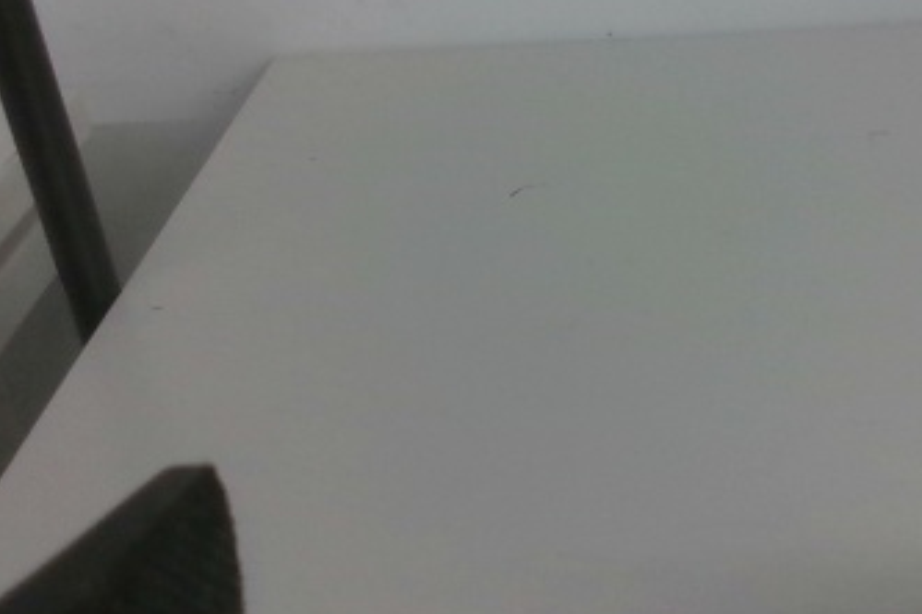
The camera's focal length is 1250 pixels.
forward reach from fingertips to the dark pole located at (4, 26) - 29.2 centimeters.
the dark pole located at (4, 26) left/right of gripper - Left.
